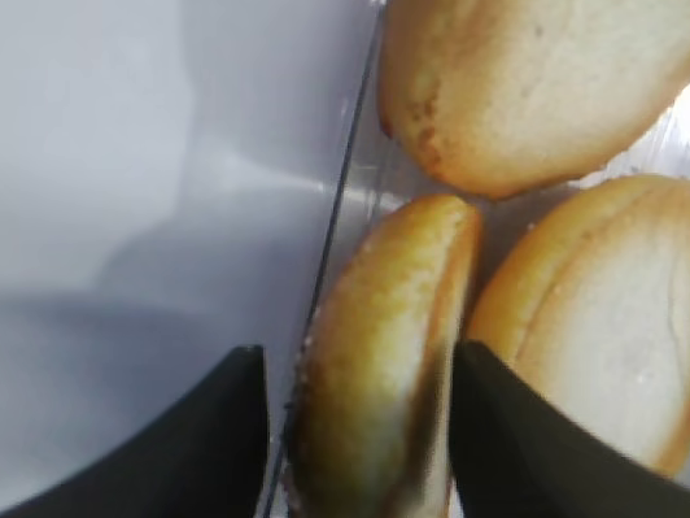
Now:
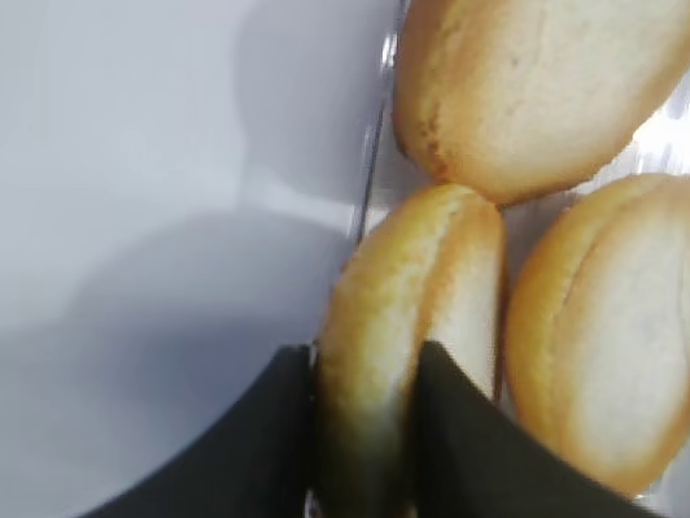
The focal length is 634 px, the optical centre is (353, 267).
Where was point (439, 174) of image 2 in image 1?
[431, 166]
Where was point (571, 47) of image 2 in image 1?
[606, 14]
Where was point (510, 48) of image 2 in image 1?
[535, 13]
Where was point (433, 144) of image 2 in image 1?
[427, 131]
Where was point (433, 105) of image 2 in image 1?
[432, 83]
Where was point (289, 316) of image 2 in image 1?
[245, 309]
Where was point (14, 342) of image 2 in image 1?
out of view
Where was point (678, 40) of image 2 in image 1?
out of view
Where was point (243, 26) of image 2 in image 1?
out of view
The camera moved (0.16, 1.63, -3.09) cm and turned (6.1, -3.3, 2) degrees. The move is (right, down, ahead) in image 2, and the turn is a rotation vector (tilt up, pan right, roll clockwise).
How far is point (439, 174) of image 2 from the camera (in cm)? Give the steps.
In image 1: (431, 166)
Lens distortion: small
Corrected for the turn = (431, 166) rotated by (-6.1, 3.3, -2) degrees = (465, 230)
Disparity in y = 230 − 174 = 56 px
Pixels from centre = 230 − 267 = -37 px
Depth = (focal length × move down − pixels from centre × move ahead) / disparity = (634 × 1.63 − (-37) × (-3.09)) / 56 = (1033.42 − 114.33) / 56 = 919.09 / 56 = 16.4 cm
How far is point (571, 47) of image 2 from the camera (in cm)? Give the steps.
In image 1: (606, 14)
Lens distortion: small
Corrected for the turn = (606, 14) rotated by (-6.1, 3.3, -2) degrees = (631, 75)
Disparity in x = 631 − 571 = 60 px
Pixels from centre = 631 − 353 = 278 px
Depth = (focal length × move right − pixels from centre × move ahead) / disparity = (634 × 0.16 − 278 × (-3.09)) / 60 = (101.44 − (-859.02)) / 60 = 960.46 / 60 = 16.0 cm
